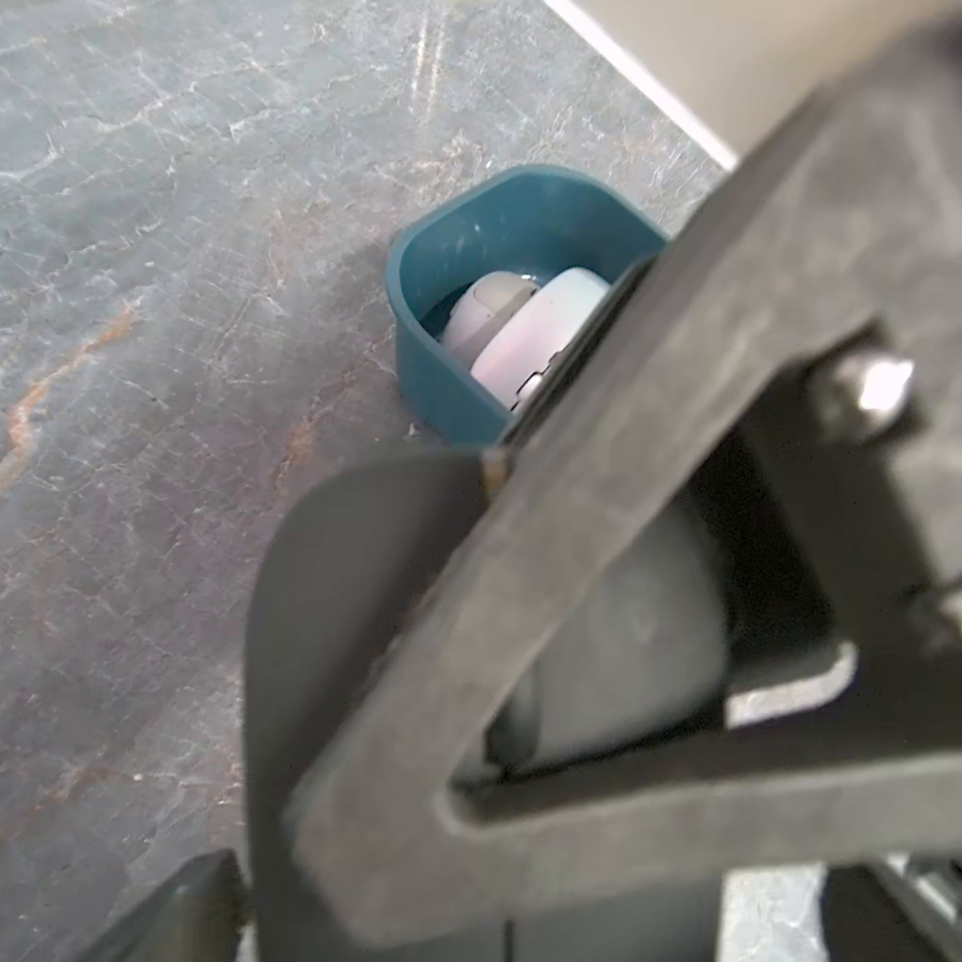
In gripper-forward terms, how far away is the dark teal storage box @ <539, 222> from the tips?
=> The dark teal storage box @ <539, 222> is 0.338 m ahead.
Looking through the gripper camera, what's the vertical distance between the gripper's aim line and the dark teal storage box @ <539, 222>?
=> 0.075 m up relative to the gripper axis.
From the jaws, how far left or right is the dark teal storage box @ <539, 222>?
=> About 0.012 m right.
